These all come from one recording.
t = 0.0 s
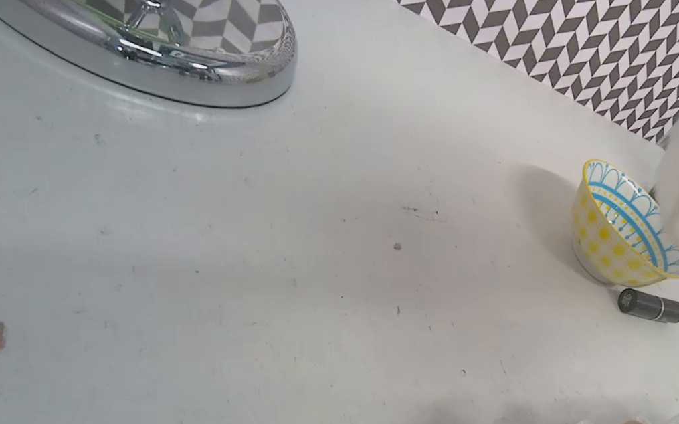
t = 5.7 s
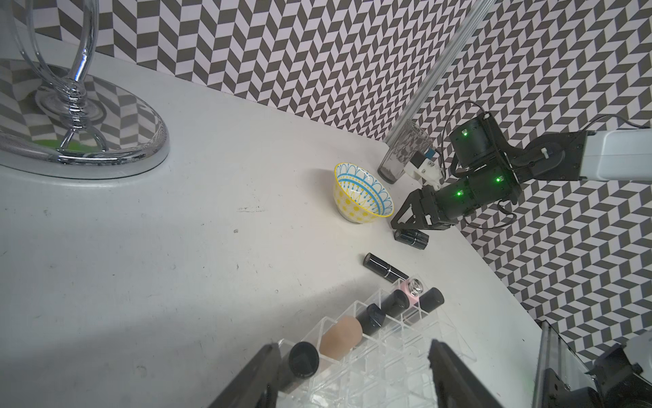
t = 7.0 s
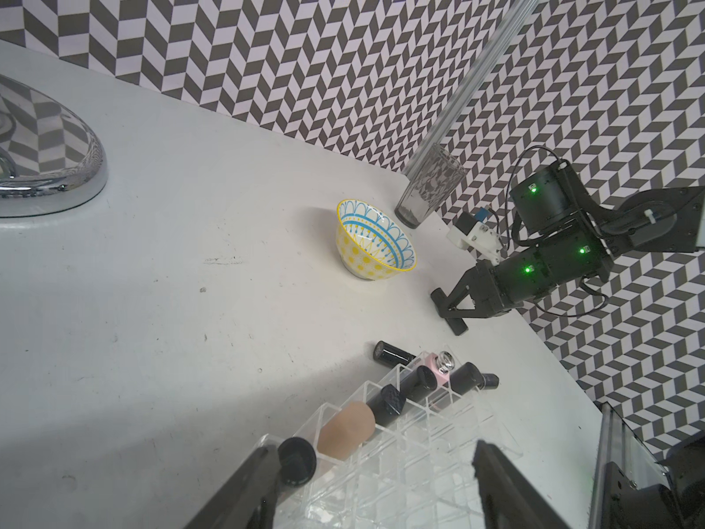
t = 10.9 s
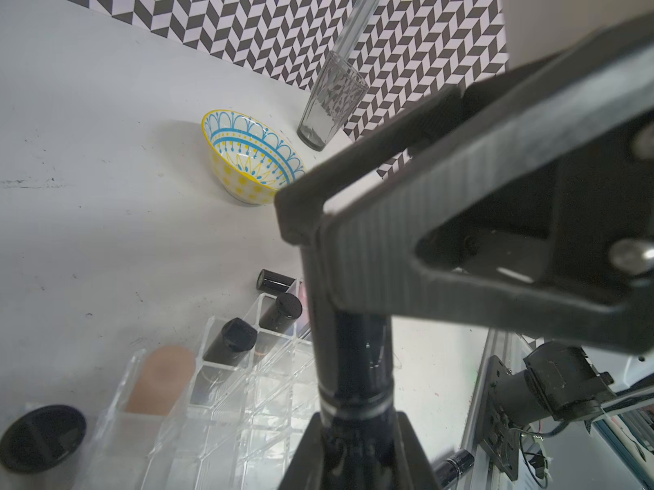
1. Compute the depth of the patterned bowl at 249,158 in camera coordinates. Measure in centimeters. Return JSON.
{"estimate_cm": 37.9}
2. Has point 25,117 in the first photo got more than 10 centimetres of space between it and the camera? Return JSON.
{"estimate": true}
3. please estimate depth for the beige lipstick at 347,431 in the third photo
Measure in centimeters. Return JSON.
{"estimate_cm": 15.4}
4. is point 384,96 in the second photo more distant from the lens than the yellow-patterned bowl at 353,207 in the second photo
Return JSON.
{"estimate": true}
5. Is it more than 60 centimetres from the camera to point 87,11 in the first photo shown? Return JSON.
{"estimate": false}
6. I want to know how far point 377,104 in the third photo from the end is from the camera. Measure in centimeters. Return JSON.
{"estimate_cm": 72.3}
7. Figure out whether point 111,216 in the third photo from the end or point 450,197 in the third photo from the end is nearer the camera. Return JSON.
{"estimate": "point 111,216 in the third photo from the end"}
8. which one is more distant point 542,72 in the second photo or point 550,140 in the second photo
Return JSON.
{"estimate": "point 542,72 in the second photo"}
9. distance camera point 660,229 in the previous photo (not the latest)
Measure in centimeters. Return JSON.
{"estimate_cm": 27.5}
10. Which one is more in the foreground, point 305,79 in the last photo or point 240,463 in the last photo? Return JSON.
{"estimate": "point 240,463 in the last photo"}
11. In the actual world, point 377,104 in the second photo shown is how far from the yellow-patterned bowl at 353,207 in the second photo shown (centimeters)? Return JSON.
{"estimate_cm": 49.3}
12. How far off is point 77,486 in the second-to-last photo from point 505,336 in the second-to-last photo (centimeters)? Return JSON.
{"estimate_cm": 56.4}
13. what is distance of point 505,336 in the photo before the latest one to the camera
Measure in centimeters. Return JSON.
{"estimate_cm": 52.5}
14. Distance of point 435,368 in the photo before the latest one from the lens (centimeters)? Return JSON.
{"estimate_cm": 23.5}
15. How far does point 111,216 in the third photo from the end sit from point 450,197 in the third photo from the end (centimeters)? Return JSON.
{"estimate_cm": 42.2}
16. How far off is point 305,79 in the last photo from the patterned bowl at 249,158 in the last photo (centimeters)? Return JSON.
{"estimate_cm": 47.2}
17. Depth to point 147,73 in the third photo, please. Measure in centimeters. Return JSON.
{"estimate_cm": 41.9}
